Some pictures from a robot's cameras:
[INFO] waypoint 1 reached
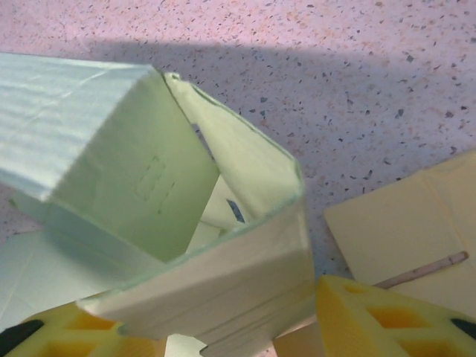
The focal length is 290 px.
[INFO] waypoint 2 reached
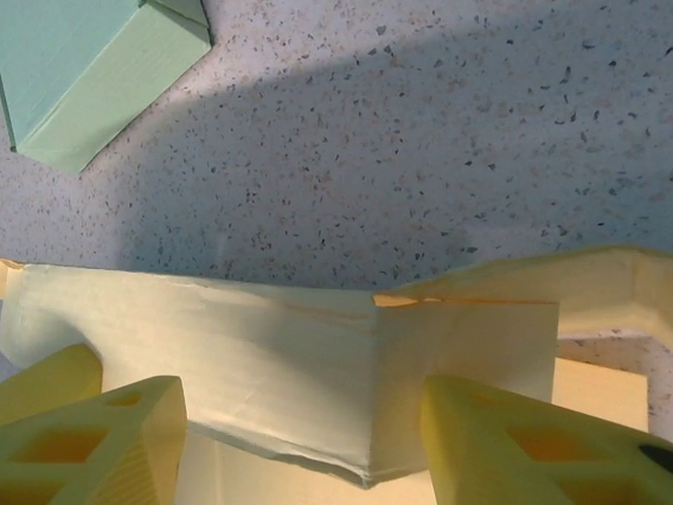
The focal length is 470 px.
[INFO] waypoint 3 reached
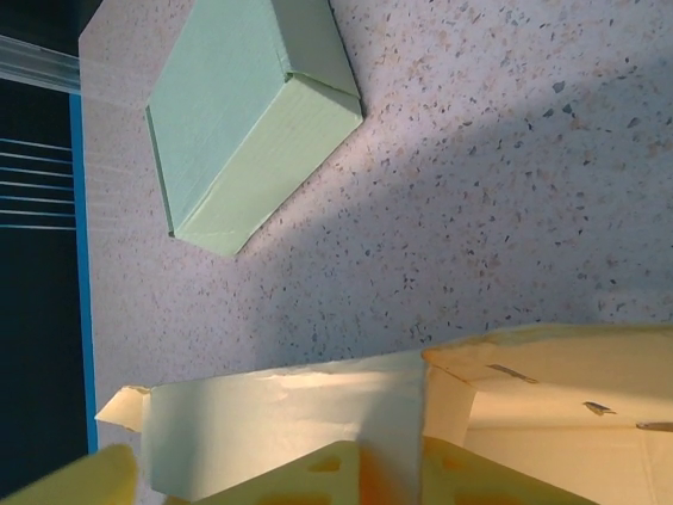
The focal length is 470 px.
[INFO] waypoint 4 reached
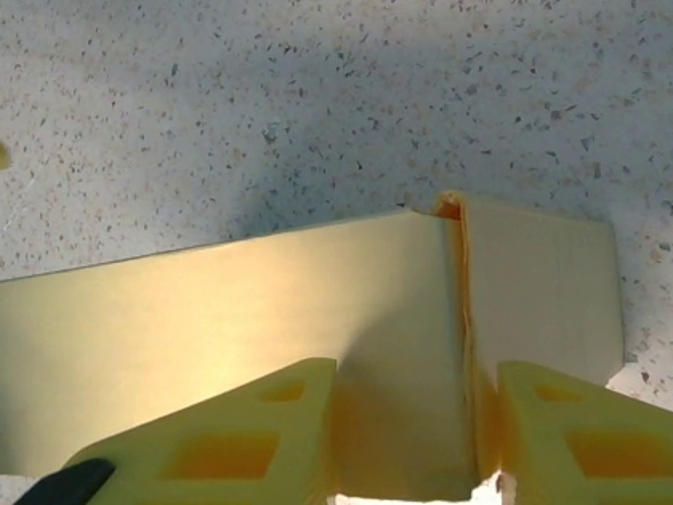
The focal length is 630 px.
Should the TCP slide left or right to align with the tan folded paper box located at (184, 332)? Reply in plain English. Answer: From the hand's current position, the tan folded paper box located at (184, 332) is to the left.
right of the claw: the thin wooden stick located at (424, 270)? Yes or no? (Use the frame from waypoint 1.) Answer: Yes.
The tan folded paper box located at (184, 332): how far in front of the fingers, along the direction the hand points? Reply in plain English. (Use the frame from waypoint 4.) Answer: The fingertips would come level with the tan folded paper box located at (184, 332) after a forward move of 16 mm.
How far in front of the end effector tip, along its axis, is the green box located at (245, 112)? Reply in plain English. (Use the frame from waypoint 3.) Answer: Projected onto the approach axis, the distance from the fingertips to the green box located at (245, 112) comes to 169 mm.
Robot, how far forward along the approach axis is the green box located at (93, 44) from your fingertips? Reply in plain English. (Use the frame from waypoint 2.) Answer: The axial distance from the jaws to the green box located at (93, 44) is 183 mm.
